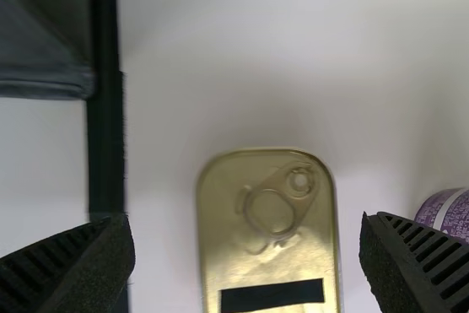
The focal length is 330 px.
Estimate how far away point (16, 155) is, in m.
0.160
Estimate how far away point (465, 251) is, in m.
0.084
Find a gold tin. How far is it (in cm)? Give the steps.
Location: (266, 200)
Endpoints: (201, 279), (338, 272)
Size in pixels = sqrt((338 - 201)^2 + (279 - 272)^2) = 137 px
Real size: about 7.3 cm
Distance = focal length * real size / size in pixels = 330 * 7.3 / 137 = 17.6 cm
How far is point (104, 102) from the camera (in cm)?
16.7
